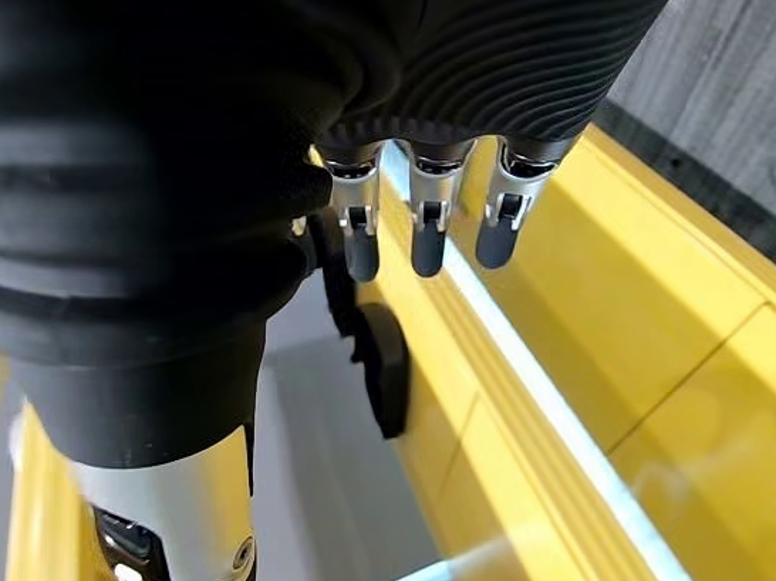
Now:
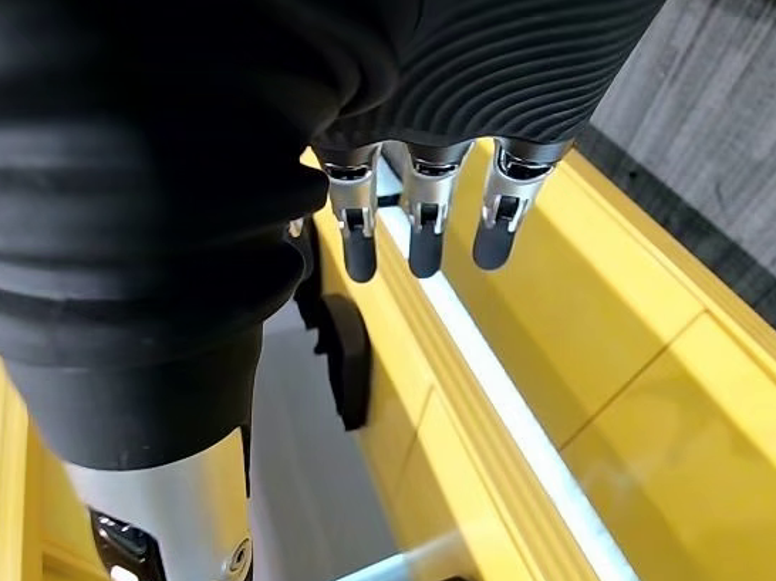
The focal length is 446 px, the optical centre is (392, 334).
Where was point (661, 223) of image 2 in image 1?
[710, 211]
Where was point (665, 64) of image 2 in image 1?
[708, 46]
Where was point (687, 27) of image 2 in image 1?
[730, 6]
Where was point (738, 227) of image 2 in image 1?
out of view
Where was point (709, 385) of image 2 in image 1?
[773, 382]
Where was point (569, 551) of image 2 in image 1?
[632, 565]
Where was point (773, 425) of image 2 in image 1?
out of view
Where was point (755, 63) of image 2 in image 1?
out of view
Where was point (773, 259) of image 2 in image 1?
out of view
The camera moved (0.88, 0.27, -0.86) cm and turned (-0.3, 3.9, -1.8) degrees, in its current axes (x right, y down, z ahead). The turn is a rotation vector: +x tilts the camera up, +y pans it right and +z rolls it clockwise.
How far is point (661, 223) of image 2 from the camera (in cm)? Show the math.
In image 1: (710, 211)
Lens distortion: small
Corrected for the turn = (710, 211) rotated by (0.3, -3.9, 1.8) degrees = (670, 223)
Disparity in x = 670 - 661 = 9 px, too small to triangulate
Depth by eye ≈ 78.8 cm
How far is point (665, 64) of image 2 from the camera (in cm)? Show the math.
In image 1: (708, 46)
Lens distortion: small
Corrected for the turn = (708, 46) rotated by (0.3, -3.9, 1.8) degrees = (674, 65)
Disparity in x = 674 - 665 = 9 px, too small to triangulate
Depth by eye ≈ 73.0 cm
